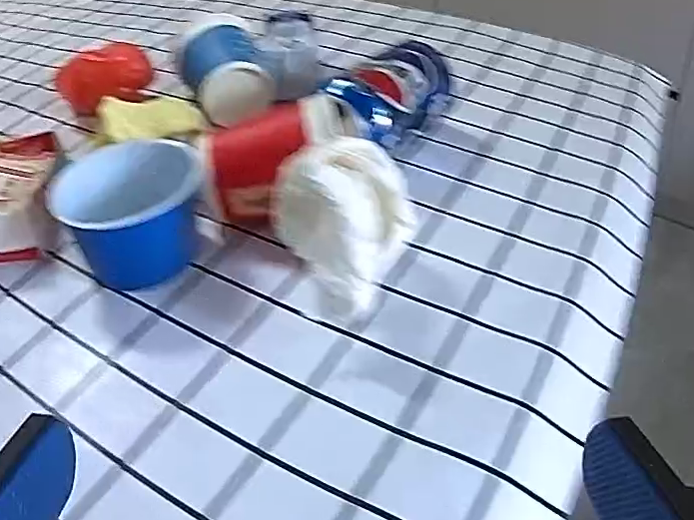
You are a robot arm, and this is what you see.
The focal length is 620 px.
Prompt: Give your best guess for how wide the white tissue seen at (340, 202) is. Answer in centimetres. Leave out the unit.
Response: 6

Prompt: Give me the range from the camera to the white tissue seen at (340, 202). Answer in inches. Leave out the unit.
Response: 10

